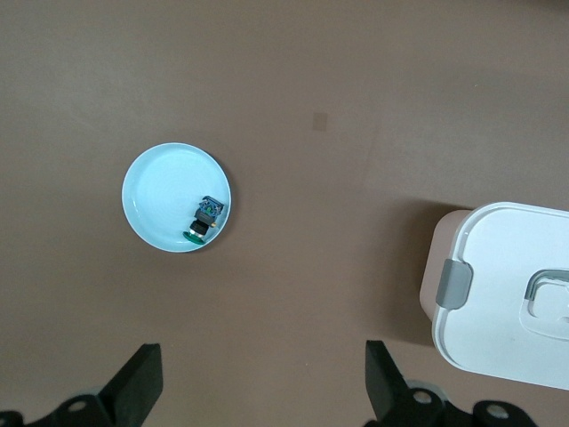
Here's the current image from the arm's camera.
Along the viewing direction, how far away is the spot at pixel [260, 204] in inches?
23
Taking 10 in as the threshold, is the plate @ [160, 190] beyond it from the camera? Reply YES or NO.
YES.
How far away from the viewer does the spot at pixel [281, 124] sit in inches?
23
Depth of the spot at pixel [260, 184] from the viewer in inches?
23
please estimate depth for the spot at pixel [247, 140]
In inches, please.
23
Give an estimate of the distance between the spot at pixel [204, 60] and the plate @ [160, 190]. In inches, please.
9
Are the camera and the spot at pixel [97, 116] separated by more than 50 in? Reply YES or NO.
NO.
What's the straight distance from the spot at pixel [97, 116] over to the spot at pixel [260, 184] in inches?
12
